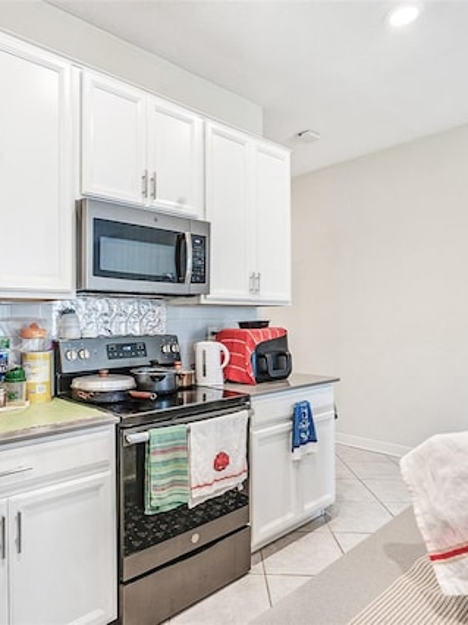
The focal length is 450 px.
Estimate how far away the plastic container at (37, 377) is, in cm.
198.4
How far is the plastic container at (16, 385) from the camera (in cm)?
191.1
